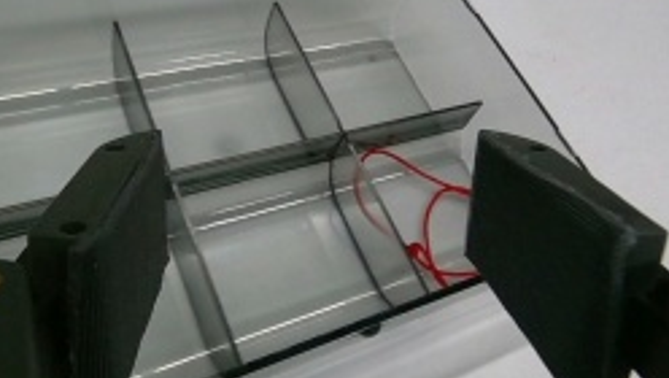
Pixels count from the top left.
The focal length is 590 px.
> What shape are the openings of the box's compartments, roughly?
roughly rectangular
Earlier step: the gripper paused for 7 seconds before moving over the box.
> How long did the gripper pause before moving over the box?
7 seconds
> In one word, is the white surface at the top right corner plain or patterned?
plain
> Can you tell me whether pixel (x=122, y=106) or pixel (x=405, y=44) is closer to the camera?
pixel (x=122, y=106)
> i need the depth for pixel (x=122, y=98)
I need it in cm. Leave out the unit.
19.4
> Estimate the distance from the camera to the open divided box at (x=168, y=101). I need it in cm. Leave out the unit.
20.1
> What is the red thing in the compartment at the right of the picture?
a thin looped cord
